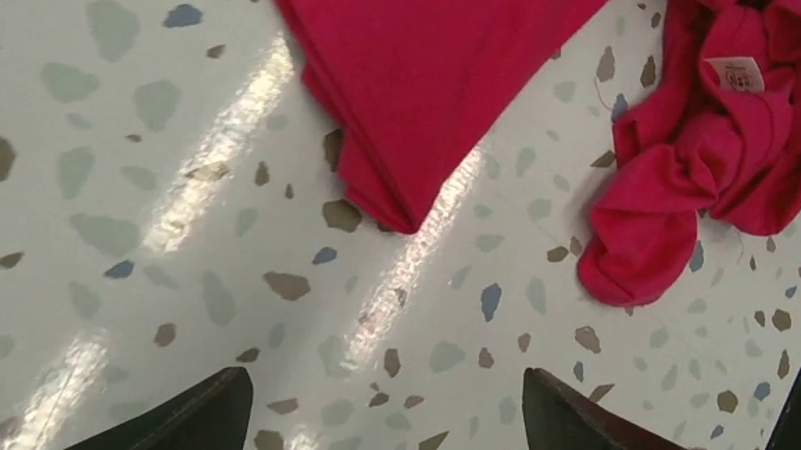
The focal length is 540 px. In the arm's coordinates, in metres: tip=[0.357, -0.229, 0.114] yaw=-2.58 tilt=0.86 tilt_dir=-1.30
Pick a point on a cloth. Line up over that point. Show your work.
Cloth: at (743, 156)
Where the gripper would land: (319, 335)
Gap right in the image ≈ 0.213 m
Gap up in the image ≈ 0.091 m
Image right, in the arm's axes = (cos(yaw), sin(yaw)) = (cos(-2.58), sin(-2.58)) = (-0.846, -0.533)
Image up, in the arm's axes = (-sin(yaw), cos(yaw)) = (0.533, -0.846)
Move = gap right * image right + gap up * image up = 0.213 * (-0.846, -0.533) + 0.091 * (0.533, -0.846) = (-0.132, -0.191) m
New position = tip + move = (0.357, -0.229) + (-0.132, -0.191) = (0.225, -0.420) m
Length of the move = sqrt((-0.132)^2 + (-0.191)^2) = 0.232 m
Lined up already (within 0.02 m)? 0.232 >= 0.02, so no
